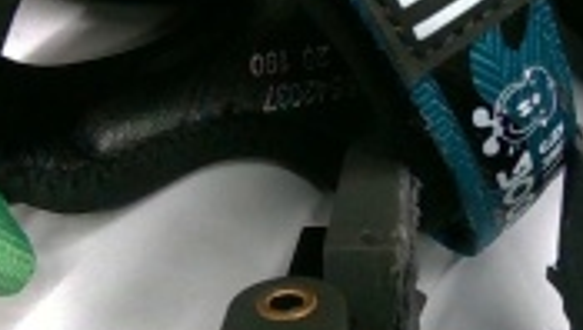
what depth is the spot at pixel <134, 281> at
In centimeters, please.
13.0 cm.

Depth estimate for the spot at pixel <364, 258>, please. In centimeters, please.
7.2 cm.

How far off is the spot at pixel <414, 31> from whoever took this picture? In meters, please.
0.082 m.

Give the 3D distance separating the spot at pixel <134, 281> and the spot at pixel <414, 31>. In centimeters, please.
7.2 cm.

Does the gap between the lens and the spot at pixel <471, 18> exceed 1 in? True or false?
True.

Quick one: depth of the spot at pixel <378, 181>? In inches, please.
3.4 in.

